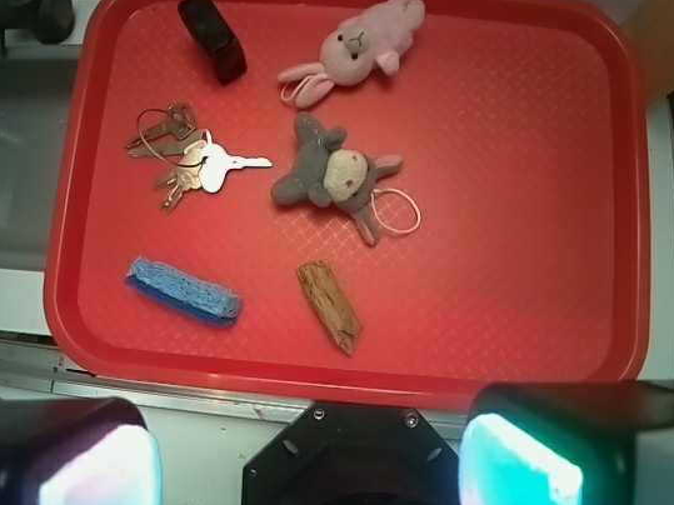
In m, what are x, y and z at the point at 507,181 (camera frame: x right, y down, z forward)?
(0.122, -0.051, 0.306)

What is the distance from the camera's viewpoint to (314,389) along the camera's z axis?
0.27 m

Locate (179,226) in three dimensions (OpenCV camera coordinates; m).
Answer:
(-0.111, -0.019, 0.285)

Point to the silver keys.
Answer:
[194, 160]

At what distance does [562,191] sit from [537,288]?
0.241ft

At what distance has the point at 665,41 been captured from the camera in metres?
0.29

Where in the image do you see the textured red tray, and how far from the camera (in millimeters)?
[507, 331], 291 millimeters

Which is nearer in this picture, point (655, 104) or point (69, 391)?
point (69, 391)

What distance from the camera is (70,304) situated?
26.7cm

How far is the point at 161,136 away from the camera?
0.964ft

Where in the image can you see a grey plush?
[330,176]

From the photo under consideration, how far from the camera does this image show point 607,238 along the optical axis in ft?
1.01

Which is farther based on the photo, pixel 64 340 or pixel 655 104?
pixel 655 104

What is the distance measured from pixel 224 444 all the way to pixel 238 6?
325 mm

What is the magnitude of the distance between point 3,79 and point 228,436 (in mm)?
346

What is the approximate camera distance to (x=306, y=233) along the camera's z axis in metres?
0.29

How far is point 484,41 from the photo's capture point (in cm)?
32.0

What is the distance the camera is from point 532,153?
311 mm

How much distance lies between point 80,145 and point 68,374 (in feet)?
0.54
